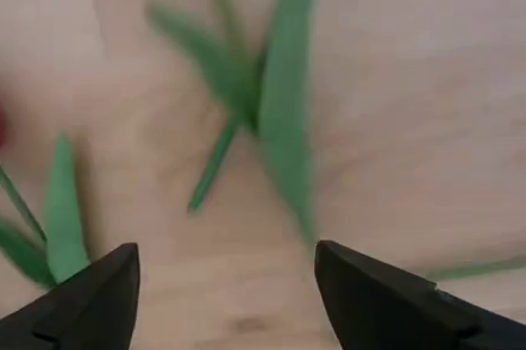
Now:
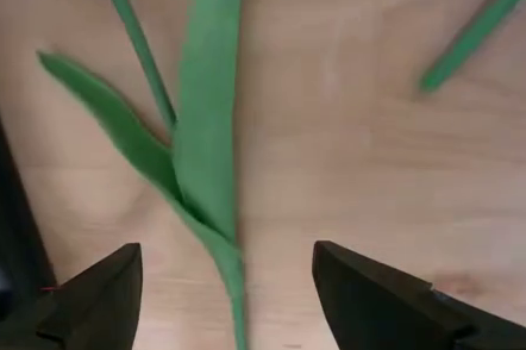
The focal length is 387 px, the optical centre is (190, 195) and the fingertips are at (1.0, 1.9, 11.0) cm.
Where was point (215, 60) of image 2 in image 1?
[68, 207]
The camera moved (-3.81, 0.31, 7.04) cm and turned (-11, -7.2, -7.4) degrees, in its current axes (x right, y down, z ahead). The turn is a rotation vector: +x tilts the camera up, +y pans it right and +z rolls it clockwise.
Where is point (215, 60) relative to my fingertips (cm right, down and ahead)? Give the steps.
In image 1: (68, 207)
Lens distortion: small
Without the rotation = (68, 207) rotated by (11, 7.2, 7.4) degrees = (122, 120)
Disparity in x = 122 - 215 = -93 px
Pixels from centre = 122 - 190 = -68 px
Depth = (focal length · move right - pixels from centre · move ahead) / disparity = (387 · (-3.81) - (-68) · 7.04) / (-93) = (-1474.47 - (-478.72)) / (-93) = -995.75 / (-93) = 10.7 cm
Right of the camera = (x - centre x) · depth / focal length = (215 - 190) · 10.7 / 387 = 0.7 cm
Down from the camera = (y - centre y) · depth / focal length = (60 - 195) · 10.7 / 387 = -3.7 cm
From the fingertips = (right, down, depth) - fingertips = (0.7, -3.7, 10.7) - (1.0, 1.9, 11.0) = (-0.3, -5.6, -0.3) cm
If I closed now, would that point be between the fingertips? no
